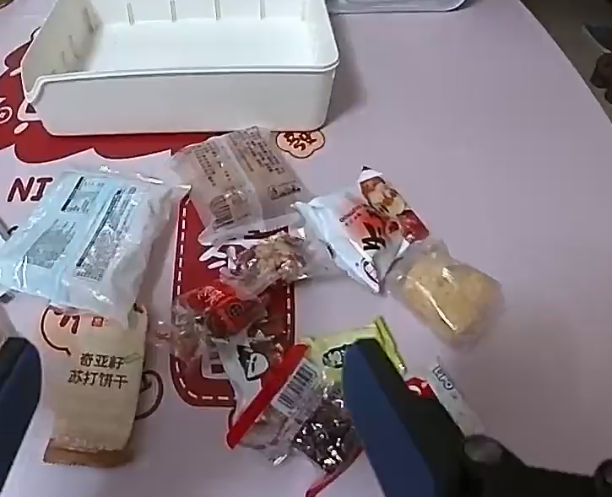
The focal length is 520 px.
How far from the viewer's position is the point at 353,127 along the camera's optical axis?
0.527 metres

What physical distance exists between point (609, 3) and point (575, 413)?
3.027 meters

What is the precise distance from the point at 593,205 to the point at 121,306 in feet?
1.549

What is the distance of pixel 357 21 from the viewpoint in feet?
2.142

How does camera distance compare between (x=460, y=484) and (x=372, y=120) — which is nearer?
(x=460, y=484)

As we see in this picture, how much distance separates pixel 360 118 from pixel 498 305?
0.797 feet

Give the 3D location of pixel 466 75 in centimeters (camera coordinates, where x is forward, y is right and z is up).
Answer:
(59.7, 20.7, 20.6)

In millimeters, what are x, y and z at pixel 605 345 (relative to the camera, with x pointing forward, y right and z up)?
(401, 272, -89)

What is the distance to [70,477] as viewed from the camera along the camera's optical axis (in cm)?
30.8

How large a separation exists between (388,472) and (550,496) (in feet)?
0.107

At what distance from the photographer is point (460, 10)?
0.696 metres

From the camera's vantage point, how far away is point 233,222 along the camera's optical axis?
1.365 ft

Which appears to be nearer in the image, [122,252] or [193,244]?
[122,252]

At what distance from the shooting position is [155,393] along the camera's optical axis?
353mm

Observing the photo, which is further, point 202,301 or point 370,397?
point 202,301

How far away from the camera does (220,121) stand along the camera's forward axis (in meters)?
0.492

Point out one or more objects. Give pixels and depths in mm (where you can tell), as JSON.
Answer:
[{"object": "tan soda-cracker packet", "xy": [97, 387], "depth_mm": 336}, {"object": "red-edged clear packet", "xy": [295, 407]}]

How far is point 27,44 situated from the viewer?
23.64 inches
